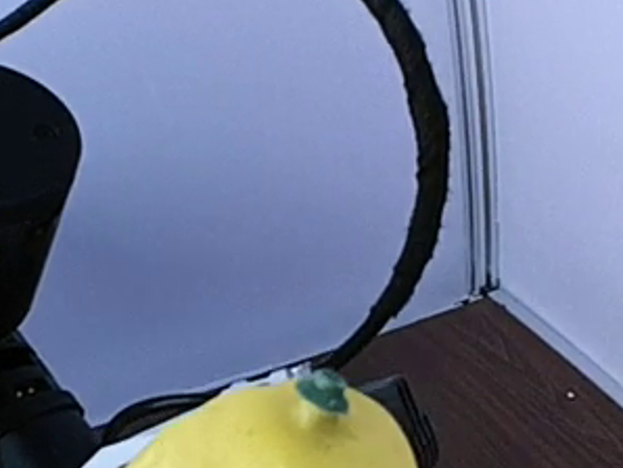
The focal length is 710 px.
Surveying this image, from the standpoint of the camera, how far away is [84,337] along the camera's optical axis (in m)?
0.731

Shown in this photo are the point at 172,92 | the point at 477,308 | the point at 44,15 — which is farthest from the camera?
the point at 477,308

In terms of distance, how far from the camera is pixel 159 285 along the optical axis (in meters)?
0.745

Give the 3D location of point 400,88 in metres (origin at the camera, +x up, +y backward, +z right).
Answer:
(0.163, -0.785, 0.101)

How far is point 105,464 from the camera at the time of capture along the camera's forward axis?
158 mm

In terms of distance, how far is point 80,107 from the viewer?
0.651 meters

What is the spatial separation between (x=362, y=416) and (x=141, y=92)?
0.631 meters

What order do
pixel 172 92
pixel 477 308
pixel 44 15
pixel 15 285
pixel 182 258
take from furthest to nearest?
pixel 477 308, pixel 182 258, pixel 172 92, pixel 44 15, pixel 15 285

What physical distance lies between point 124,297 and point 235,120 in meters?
0.221

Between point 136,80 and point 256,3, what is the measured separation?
142mm

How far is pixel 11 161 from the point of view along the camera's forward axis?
0.504ft

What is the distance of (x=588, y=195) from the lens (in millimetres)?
681

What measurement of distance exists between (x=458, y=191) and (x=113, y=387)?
470mm

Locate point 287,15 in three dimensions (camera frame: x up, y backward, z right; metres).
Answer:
(0.223, -0.705, -0.020)

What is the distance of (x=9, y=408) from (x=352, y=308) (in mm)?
687

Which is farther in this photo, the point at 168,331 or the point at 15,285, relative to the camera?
the point at 168,331

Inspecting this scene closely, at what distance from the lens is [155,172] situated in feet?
2.309

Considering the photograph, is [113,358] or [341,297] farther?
[341,297]

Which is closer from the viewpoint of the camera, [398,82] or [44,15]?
[44,15]

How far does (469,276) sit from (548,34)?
1.088ft

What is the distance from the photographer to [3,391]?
186 millimetres

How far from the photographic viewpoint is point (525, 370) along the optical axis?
0.711 meters

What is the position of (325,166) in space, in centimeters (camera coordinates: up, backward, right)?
(7.4, -78.1, 1.5)
